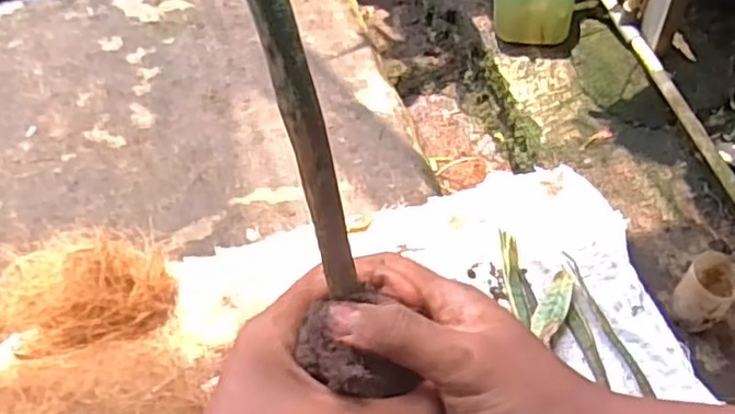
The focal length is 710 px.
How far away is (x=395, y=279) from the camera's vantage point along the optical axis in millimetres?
344

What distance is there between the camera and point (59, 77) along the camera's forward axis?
50.87 inches

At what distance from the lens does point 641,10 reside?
1.140 metres

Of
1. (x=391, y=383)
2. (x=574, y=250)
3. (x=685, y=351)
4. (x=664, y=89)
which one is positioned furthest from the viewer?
(x=664, y=89)

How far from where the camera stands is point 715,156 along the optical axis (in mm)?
1024

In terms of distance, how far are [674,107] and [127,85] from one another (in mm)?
916

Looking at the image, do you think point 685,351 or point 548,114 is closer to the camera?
point 685,351

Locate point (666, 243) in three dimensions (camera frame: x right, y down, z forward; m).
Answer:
(0.444, 0.054, 0.993)

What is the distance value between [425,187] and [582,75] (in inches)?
15.22

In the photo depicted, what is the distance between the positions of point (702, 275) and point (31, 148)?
3.350 feet

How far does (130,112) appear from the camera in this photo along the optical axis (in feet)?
4.044

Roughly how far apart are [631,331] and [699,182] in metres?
0.319

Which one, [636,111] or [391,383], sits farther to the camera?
[636,111]

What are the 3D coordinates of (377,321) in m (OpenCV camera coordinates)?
(0.006, 0.048, 0.296)

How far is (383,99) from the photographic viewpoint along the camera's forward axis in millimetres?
1206

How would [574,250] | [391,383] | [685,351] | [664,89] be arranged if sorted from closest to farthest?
[391,383] < [685,351] < [574,250] < [664,89]

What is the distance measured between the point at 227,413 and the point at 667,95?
3.314ft

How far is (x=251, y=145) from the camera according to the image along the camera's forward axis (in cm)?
115.9

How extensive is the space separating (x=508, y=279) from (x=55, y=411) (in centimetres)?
55.3

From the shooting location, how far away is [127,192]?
1126mm

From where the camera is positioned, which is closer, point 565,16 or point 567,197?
point 567,197

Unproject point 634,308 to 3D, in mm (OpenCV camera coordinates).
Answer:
(362, 136, 912)

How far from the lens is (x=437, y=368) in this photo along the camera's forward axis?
11.36 inches
